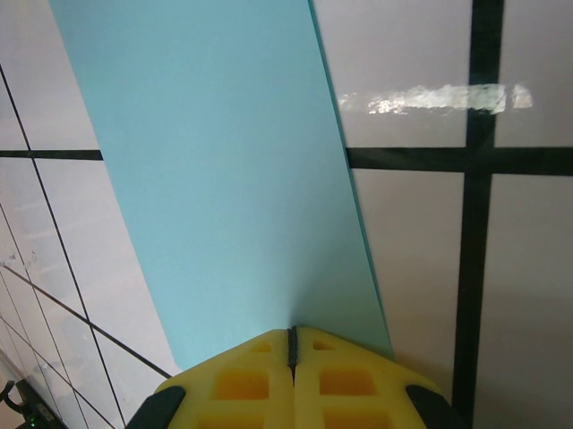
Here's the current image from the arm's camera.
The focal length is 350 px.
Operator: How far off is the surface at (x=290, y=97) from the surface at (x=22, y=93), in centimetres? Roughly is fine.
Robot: 15
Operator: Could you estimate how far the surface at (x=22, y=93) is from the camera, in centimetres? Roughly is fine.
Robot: 16
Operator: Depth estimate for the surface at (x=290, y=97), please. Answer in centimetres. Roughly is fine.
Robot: 7
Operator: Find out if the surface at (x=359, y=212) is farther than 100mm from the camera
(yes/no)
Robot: No.
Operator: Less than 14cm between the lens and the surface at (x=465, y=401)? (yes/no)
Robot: Yes.
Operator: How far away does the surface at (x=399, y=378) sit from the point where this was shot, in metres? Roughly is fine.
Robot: 0.06
